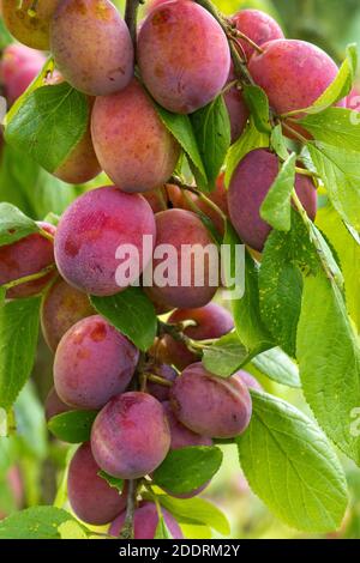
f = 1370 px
* **real length of the green leaf at pixel (293, 466):** 2.8 inches
* **the green leaf at pixel (293, 466) physical width:** 1.6 inches
